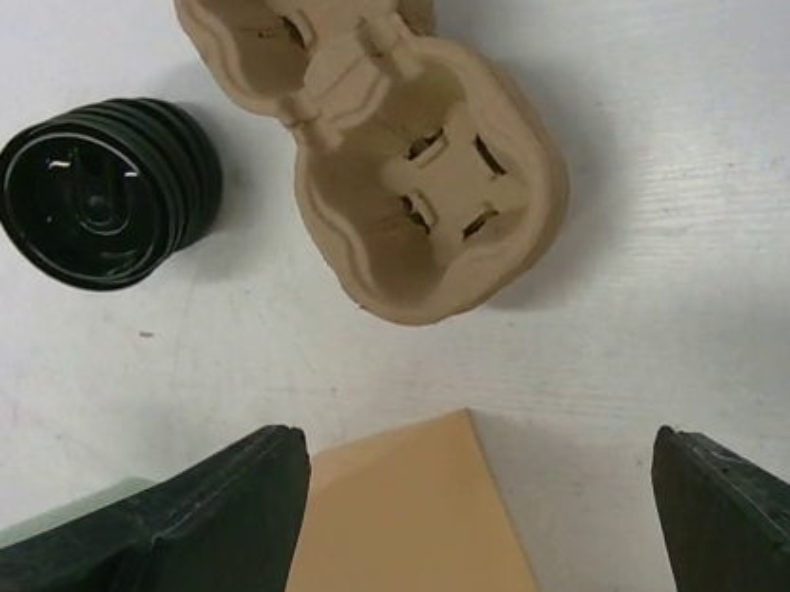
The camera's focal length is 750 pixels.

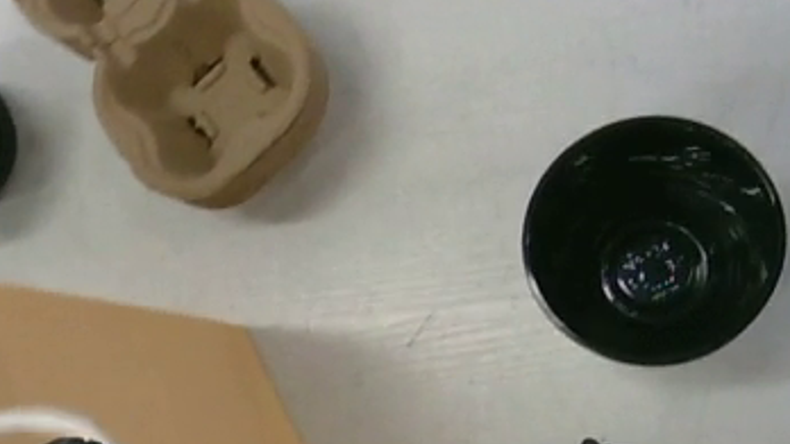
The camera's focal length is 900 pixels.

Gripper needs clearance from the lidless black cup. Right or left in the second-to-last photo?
right
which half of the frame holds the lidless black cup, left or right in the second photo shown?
right
